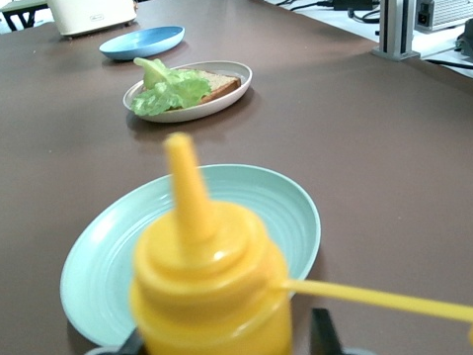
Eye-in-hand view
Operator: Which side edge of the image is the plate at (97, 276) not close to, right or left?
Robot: Right.
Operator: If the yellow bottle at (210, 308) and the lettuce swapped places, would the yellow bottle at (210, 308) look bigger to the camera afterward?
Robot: No.
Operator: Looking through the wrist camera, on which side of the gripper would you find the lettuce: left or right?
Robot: Left.
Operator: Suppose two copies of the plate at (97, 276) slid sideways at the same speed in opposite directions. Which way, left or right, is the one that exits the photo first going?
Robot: Left.
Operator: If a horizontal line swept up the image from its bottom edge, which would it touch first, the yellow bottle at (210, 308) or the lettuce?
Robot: The yellow bottle.
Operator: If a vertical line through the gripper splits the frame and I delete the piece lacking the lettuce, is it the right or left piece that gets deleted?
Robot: Right.
